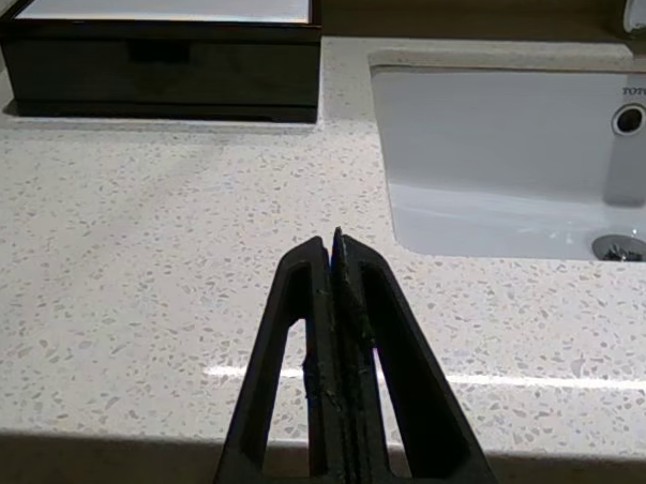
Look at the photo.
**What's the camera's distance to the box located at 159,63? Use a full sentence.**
Along the camera's viewing axis, the box located at 159,63 is 48.9 cm out.

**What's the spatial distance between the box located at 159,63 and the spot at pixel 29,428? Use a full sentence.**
The segment joining the box located at 159,63 and the spot at pixel 29,428 has a length of 29.5 cm.

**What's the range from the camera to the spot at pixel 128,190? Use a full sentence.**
From the lens, the spot at pixel 128,190 is about 43.0 cm away.

